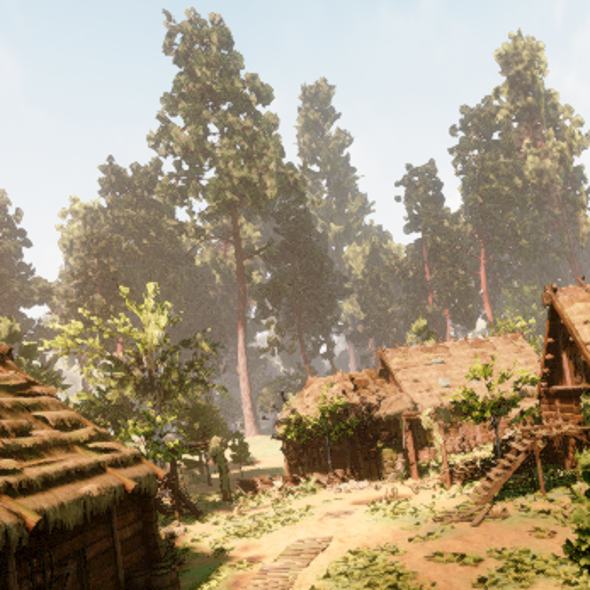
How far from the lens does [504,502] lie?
715 inches

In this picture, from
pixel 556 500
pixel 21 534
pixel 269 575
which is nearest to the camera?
pixel 21 534

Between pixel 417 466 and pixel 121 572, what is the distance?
59.4ft

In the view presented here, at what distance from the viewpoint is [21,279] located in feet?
241

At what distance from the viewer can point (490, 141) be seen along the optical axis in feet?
260

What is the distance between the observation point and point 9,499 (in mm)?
11059

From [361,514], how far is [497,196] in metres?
66.1

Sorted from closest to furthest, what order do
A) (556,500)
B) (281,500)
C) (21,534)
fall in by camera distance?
(21,534)
(556,500)
(281,500)

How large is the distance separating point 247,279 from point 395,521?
59.3 m

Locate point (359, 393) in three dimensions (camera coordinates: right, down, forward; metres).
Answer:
(4.10, 6.17, 32.71)

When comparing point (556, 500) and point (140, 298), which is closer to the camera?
point (556, 500)

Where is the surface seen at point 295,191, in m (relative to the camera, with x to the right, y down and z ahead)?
(0.62, -12.61, 72.48)

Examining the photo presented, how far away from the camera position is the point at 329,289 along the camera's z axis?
7589cm

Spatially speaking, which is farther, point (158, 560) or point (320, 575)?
point (158, 560)

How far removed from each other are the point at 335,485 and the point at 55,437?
1706 cm

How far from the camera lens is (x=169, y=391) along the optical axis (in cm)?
3612

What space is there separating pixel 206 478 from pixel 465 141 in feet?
201

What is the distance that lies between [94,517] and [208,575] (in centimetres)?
458

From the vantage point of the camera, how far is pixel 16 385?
54.7 ft

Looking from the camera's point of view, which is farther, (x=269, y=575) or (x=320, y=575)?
(x=269, y=575)

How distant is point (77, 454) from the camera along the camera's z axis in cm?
1489

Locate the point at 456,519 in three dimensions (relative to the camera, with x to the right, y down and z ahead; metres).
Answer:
(5.46, 7.59, 16.91)

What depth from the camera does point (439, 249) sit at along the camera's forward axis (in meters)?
79.0
